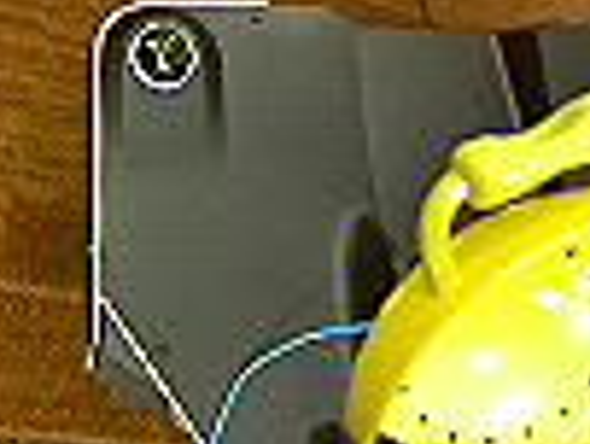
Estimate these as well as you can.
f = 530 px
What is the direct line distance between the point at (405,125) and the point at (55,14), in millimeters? Roughly 400 millimeters.
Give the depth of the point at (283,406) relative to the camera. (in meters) Its depth is about 0.420 meters.
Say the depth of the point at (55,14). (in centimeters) It's about 56.8 centimeters away.
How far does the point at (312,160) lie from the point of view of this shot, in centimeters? About 46.0 centimeters.
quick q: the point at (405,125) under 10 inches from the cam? no
